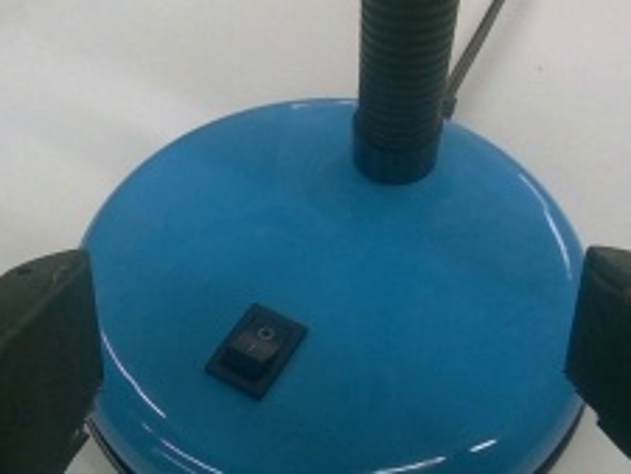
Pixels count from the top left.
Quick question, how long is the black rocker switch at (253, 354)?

Around 0.020 m.

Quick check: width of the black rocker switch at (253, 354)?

Around 0.014 m.

